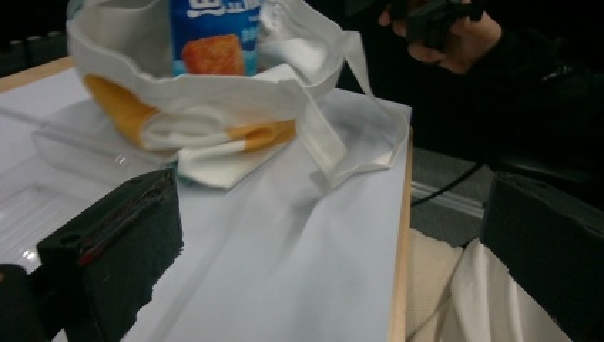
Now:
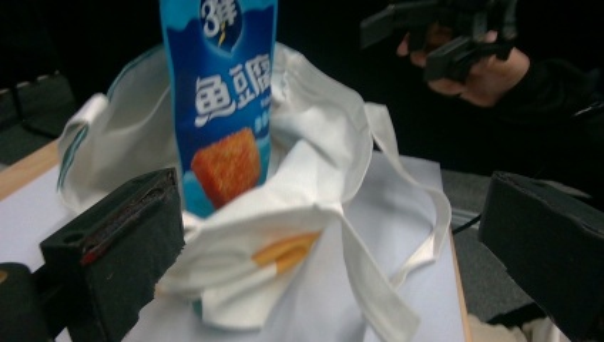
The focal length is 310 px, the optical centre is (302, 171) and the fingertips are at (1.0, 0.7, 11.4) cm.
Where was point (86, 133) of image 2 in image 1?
out of view
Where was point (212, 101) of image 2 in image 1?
[205, 1]
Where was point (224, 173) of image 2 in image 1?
[210, 70]
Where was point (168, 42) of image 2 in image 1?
out of view
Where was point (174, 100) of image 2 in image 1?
out of view
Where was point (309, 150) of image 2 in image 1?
[290, 71]
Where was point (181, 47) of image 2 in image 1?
out of view
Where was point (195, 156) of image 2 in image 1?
[186, 46]
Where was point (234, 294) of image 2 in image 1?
[206, 155]
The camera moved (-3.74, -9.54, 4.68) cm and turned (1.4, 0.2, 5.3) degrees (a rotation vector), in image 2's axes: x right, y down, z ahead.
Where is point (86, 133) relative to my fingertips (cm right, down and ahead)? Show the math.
Same point in image 1: out of view, so can't triangulate
Depth by eye ≈ 20.3 cm
Right of the camera ≈ -14.3 cm
Down from the camera ≈ -2.5 cm
From the fingertips = (right, down, depth) - fingertips = (-14.3, -2.5, 20.3) - (1.0, 0.7, 11.4) = (-15.3, -3.2, 8.9) cm
Would the fingertips close on that exact spot? no
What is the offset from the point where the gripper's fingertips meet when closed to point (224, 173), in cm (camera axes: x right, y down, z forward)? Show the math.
Same point in image 1: (210, 70)
Lens distortion: small
Corrected for the turn = (210, 70) rotated by (-1.4, -0.2, -5.3) degrees = (201, 87)
Parallax in y = 87 - 173 = -86 px
Pixels from centre = 87 - 171 = -84 px
Depth = (focal length · move down - pixels from centre · move ahead) / parallax = (310 · (-9.54) - (-84) · 4.68) / (-86) = (-2957.4 - (-393.12)) / (-86) = -2564.28 / (-86) = 29.8 cm
Right of the camera = (x - centre x) · depth / focal length = (224 - 302) · 29.8 / 310 = -7.5 cm
Down from the camera = (y - centre y) · depth / focal length = (173 - 171) · 29.8 / 310 = 0.2 cm
From the fingertips = (right, down, depth) - fingertips = (-7.5, 0.2, 29.8) - (1.0, 0.7, 11.4) = (-8.5, -0.5, 18.4) cm
Would the fingertips close on that exact spot? no
